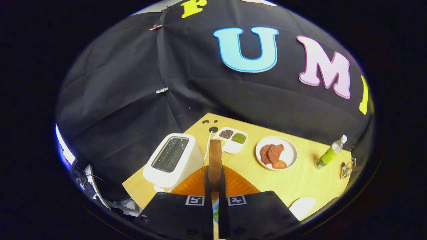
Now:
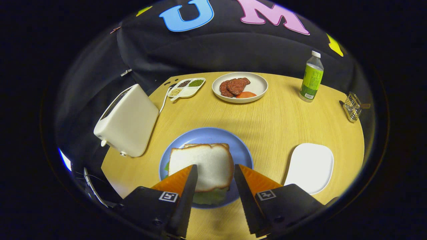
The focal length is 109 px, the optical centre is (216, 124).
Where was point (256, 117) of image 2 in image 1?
[281, 183]
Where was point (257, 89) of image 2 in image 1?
[288, 158]
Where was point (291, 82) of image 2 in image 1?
[313, 149]
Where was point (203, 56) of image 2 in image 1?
[247, 106]
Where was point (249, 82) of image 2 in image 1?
[283, 149]
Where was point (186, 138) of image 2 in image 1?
hidden
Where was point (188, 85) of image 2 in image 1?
[232, 138]
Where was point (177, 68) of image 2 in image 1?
[215, 104]
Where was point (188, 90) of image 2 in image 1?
[232, 146]
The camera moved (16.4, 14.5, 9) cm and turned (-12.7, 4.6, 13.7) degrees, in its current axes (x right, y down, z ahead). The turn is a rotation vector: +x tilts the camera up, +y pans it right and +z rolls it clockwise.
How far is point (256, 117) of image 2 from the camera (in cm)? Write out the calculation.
Same point in image 1: (281, 183)
Lens distortion: too large to triangulate
Depth by eye: about 28.6 cm
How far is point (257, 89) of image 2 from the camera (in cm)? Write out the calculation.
Same point in image 1: (288, 158)
Lens distortion: too large to triangulate
Depth by eye: about 36.4 cm
